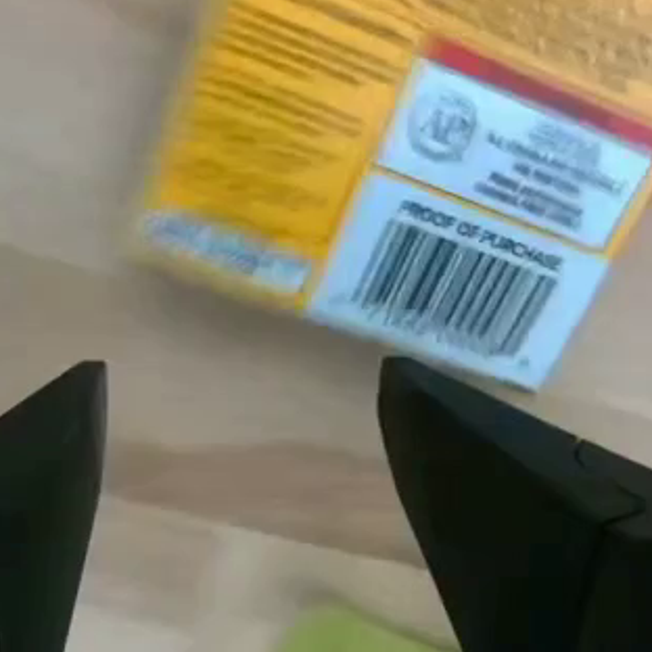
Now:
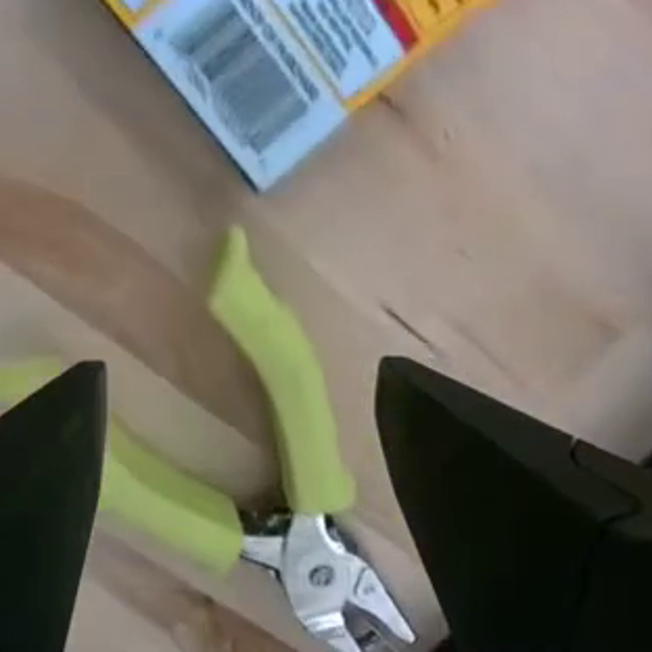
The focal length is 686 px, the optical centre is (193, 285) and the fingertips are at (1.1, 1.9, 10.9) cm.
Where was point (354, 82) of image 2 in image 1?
[602, 223]
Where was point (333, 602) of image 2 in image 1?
out of view
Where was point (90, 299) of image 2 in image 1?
[340, 526]
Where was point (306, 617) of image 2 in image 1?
out of view
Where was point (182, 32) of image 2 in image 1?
[361, 283]
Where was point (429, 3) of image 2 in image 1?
out of view
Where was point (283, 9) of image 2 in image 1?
[471, 196]
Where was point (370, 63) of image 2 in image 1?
[613, 193]
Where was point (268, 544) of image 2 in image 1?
out of view
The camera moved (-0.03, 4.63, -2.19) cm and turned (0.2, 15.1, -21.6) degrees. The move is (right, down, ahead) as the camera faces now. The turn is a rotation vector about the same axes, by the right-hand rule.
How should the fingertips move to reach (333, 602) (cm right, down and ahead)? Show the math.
Same point in image 1: out of view, so can't triangulate
Depth by eye ≈ 19.0 cm
Right of the camera = (x - centre x) × depth / focal length = (333 - 193) × 19.0 / 686 = 3.9 cm
Down from the camera = (y - centre y) × depth / focal length = (602 - 285) × 19.0 / 686 = 8.8 cm
Offset = (right, down, depth) - fingertips = (3.9, 8.8, 19.0) - (1.1, 1.9, 10.9) = (2.8, 6.9, 8.1) cm
Would closing now pinch that exact spot? no
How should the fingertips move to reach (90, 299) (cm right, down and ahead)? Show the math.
Same point in image 1: (340, 526)
Lens distortion: small
Corrected for the turn = (340, 526) rotated by (-0.2, -15.1, 21.6) degrees = (62, 531)
Parallax in y = 531 - 299 = 232 px
Pixels from centre = 531 - 285 = 246 px
Depth = (focal length × move down - pixels from centre × move ahead) / parallax = (686 × 4.63 - 246 × (-2.19)) / 232 = (3176.18 - (-538.74)) / 232 = 3714.92 / 232 = 16.0 cm
Right of the camera = (x - centre x) × depth / focal length = (90 - 193) × 16.0 / 686 = -2.4 cm
Down from the camera = (y - centre y) × depth / focal length = (299 - 285) × 16.0 / 686 = 0.3 cm
Offset = (right, down, depth) - fingertips = (-2.4, 0.3, 16.0) - (1.1, 1.9, 10.9) = (-3.5, -1.6, 5.1) cm
Would closing now pinch that exact spot? no
